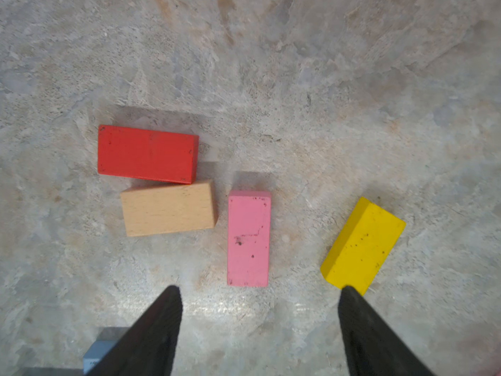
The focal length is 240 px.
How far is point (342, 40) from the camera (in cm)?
16.3
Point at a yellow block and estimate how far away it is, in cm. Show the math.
Position in the image: (370, 233)
Endpoints: (337, 287), (384, 209)
Span in the image = √((384 − 337)² + (287 − 209)²) = 91 px
Physical span ≈ 6.1 cm
Distance from the camera = focal length × physical span ÷ span in the image = 240 × 6.1 ÷ 91 = 16.1 cm
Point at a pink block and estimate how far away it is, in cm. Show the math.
Position in the image: (247, 204)
Endpoints: (247, 285), (250, 191)
Span in the image = √((250 − 247)² + (285 − 191)²) = 94 px
Physical span ≈ 6.3 cm
Distance from the camera = focal length × physical span ÷ span in the image = 240 × 6.3 ÷ 94 = 16.1 cm
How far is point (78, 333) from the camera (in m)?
0.183
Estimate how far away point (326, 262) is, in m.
0.177
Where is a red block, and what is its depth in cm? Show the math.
Position in the image: (139, 154)
Endpoints: (97, 149), (197, 160)
Span in the image = √((197 − 97)² + (160 − 149)²) = 101 px
Physical span ≈ 6.3 cm
Distance from the camera = focal length × physical span ÷ span in the image = 240 × 6.3 ÷ 101 = 15.0 cm
